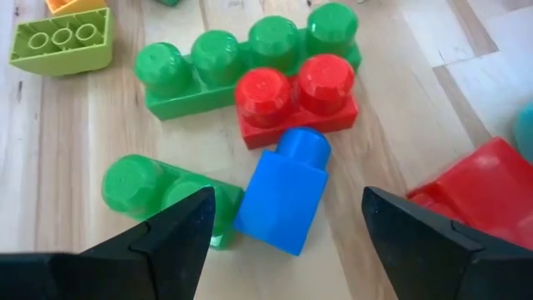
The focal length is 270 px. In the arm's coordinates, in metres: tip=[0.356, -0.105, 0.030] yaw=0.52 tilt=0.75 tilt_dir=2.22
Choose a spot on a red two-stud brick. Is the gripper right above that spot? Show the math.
Red two-stud brick: at (296, 96)
Spot straight below the gripper: (293, 203)
Offset right in the picture ~ 0.004 m
Offset up in the picture ~ 0.057 m
Picture right, in the arm's axes = (cos(yaw), sin(yaw)) = (cos(0.52), sin(0.52)) = (0.868, 0.497)
Picture up, in the arm's axes = (-sin(yaw), cos(yaw)) = (-0.497, 0.868)
Move = offset right * picture right + offset up * picture up = 0.004 * (0.868, 0.497) + 0.057 * (-0.497, 0.868) = (-0.025, 0.051) m
Target = tip + move = (0.356, -0.105) + (-0.025, 0.051) = (0.331, -0.054) m
Distance to move = sqrt((-0.025)**2 + 0.051**2) = 0.057 m
Lined up (within 0.02 m)? 0.057 >= 0.02, so no
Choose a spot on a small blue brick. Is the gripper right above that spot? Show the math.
Small blue brick: at (283, 196)
Spot straight below the gripper: (293, 203)
Offset right in the picture ~ -0.004 m
Offset up in the picture ~ 0.003 m
Picture right, in the arm's axes = (cos(yaw), sin(yaw)) = (cos(0.52), sin(0.52)) = (0.868, 0.497)
Picture up, in the arm's axes = (-sin(yaw), cos(yaw)) = (-0.497, 0.868)
Move = offset right * picture right + offset up * picture up = -0.004 * (0.868, 0.497) + 0.003 * (-0.497, 0.868) = (-0.005, 0.001) m
Target = tip + move = (0.356, -0.105) + (-0.005, 0.001) = (0.351, -0.104) m
Distance to move = sqrt((-0.005)**2 + 0.001**2) = 0.005 m
Lined up (within 0.02 m)? 0.005 < 0.02, so yes
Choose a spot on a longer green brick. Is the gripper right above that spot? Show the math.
Longer green brick: at (241, 62)
Spot straight below the gripper: (293, 203)
Offset right in the picture ~ -0.025 m
Offset up in the picture ~ 0.077 m
Picture right, in the arm's axes = (cos(yaw), sin(yaw)) = (cos(0.52), sin(0.52)) = (0.868, 0.497)
Picture up, in the arm's axes = (-sin(yaw), cos(yaw)) = (-0.497, 0.868)
Move = offset right * picture right + offset up * picture up = -0.025 * (0.868, 0.497) + 0.077 * (-0.497, 0.868) = (-0.060, 0.054) m
Target = tip + move = (0.356, -0.105) + (-0.060, 0.054) = (0.296, -0.051) m
Distance to move = sqrt((-0.060)**2 + 0.054**2) = 0.081 m
Lined up (within 0.02 m)? 0.081 >= 0.02, so no
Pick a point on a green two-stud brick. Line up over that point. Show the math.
Green two-stud brick: at (154, 187)
Spot straight below the gripper: (293, 203)
Offset right in the picture ~ -0.061 m
Offset up in the picture ~ 0.007 m
Picture right, in the arm's axes = (cos(yaw), sin(yaw)) = (cos(0.52), sin(0.52)) = (0.868, 0.497)
Picture up, in the arm's axes = (-sin(yaw), cos(yaw)) = (-0.497, 0.868)
Move = offset right * picture right + offset up * picture up = -0.061 * (0.868, 0.497) + 0.007 * (-0.497, 0.868) = (-0.056, -0.024) m
Target = tip + move = (0.356, -0.105) + (-0.056, -0.024) = (0.300, -0.129) m
Distance to move = sqrt((-0.056)**2 + (-0.024)**2) = 0.061 m
Lined up before the move (within 0.02 m)? 0.061 >= 0.02, so no
